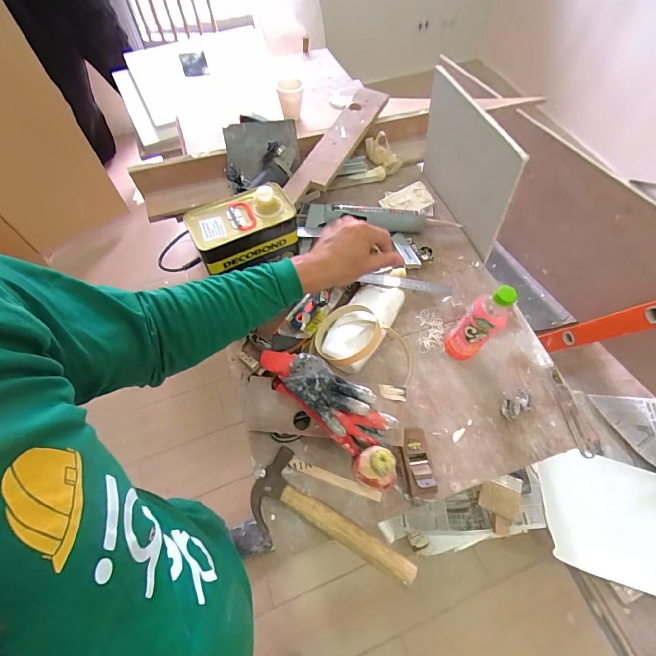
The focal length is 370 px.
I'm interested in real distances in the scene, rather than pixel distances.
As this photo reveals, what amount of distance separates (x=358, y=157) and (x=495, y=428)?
0.758 metres

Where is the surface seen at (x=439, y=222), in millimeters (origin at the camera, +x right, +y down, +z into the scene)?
(275, -262, 924)

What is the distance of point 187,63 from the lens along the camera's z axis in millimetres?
1351

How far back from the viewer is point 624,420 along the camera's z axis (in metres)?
1.457

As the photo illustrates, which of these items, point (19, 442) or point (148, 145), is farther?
point (148, 145)

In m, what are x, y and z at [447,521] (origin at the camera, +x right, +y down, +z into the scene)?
(0.360, 0.583, 1.123)

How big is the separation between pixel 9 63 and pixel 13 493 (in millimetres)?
1749

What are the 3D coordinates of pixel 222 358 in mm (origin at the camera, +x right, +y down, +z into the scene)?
(-477, 136, 1682)

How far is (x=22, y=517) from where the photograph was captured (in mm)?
189

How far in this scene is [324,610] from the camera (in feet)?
3.860

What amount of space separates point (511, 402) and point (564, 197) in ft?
3.382

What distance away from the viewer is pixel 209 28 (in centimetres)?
216.9

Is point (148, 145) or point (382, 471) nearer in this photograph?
point (382, 471)

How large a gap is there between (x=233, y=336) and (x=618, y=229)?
1380 millimetres

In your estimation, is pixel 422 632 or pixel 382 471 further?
pixel 422 632

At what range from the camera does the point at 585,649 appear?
3.798 ft

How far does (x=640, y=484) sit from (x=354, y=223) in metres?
1.499

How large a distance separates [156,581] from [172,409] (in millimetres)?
1358

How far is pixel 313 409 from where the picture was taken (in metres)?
0.606

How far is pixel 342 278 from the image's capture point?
505 mm

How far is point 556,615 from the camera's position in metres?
1.195

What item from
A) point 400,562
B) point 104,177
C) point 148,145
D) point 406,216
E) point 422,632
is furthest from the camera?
point 104,177

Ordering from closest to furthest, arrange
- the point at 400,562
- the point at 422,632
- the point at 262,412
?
1. the point at 400,562
2. the point at 262,412
3. the point at 422,632
